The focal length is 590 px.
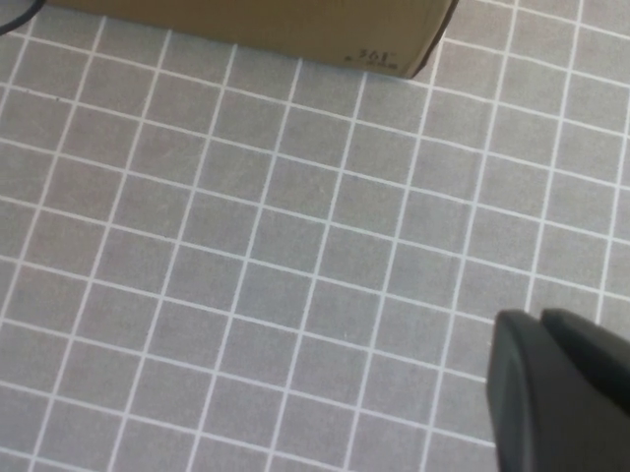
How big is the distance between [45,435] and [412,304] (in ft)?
0.818

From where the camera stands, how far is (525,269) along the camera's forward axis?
40.9 cm

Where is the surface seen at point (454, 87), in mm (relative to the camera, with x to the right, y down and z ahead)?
(108, -114, 434)

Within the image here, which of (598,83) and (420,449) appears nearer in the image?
(420,449)

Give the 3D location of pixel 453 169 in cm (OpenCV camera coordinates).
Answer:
(10.4, -5.2, 42.2)

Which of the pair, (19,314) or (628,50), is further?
(628,50)

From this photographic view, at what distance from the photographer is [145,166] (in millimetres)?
411

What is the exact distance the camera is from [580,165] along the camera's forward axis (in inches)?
16.81

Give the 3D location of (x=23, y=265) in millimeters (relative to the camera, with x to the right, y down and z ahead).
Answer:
(-187, 15, 393)

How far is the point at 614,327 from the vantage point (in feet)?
1.326

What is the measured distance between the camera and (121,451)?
374 millimetres

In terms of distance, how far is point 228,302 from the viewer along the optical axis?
1.298 ft

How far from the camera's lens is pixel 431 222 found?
0.413 meters

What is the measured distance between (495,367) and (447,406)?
29.4cm

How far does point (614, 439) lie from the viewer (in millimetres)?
73

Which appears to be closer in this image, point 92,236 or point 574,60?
point 92,236

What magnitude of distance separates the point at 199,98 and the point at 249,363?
189mm

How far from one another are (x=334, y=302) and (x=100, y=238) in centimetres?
16.3

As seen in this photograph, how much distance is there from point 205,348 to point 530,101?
0.953 ft

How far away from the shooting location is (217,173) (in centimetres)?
41.3

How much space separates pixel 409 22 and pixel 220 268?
0.196 metres
